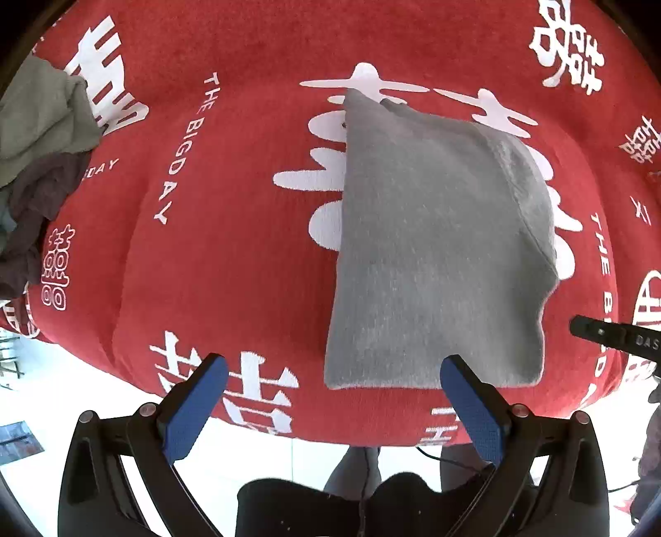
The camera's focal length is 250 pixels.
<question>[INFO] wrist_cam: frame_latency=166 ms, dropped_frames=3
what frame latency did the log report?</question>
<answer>The log reported a frame latency of 166 ms.</answer>
<question>Which one is less deep in the scene, the point at pixel (434, 256) or the red cloth at pixel (231, 215)?</question>
<answer>the point at pixel (434, 256)</answer>
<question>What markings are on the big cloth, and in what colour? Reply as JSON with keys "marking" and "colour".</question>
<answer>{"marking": "Chinese characters and English lettering", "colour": "white"}</answer>
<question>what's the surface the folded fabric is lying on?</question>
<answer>It's on a red cloth-like surface printed with white characters and lettering.</answer>
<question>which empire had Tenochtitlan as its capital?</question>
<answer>The Aztec Empire</answer>
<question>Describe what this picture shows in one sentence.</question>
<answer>A folded piece of grey fabric lies on a red printed cloth, with a pile of other fabric at the left and black gripper parts with blue pads in the foreground.</answer>
